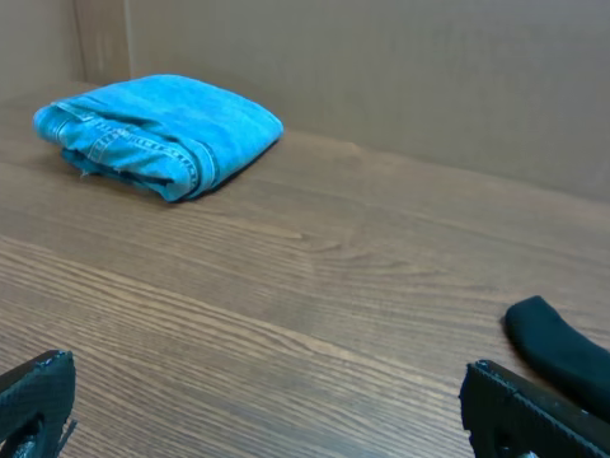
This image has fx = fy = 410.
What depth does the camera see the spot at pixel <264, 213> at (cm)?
Around 43.5 centimeters.
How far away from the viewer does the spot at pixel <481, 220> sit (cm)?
Around 49.0 centimeters.
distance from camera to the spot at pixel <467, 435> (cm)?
Around 26.7 centimeters.
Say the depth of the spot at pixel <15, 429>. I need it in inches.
Around 2.8 inches.
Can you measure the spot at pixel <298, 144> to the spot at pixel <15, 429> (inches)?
Around 21.4 inches.
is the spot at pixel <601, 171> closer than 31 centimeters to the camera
Nope.
